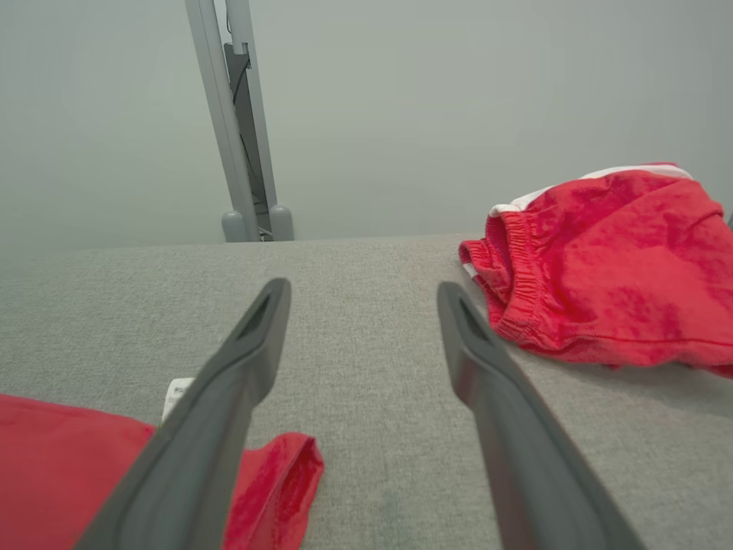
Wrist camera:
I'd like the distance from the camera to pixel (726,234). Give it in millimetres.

222 mm

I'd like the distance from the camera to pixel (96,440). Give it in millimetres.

169 mm

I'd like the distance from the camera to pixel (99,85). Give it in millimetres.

530 mm

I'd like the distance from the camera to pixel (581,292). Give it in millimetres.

225 mm

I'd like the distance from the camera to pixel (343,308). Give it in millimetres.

270 mm

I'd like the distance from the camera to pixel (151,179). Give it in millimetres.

619 mm

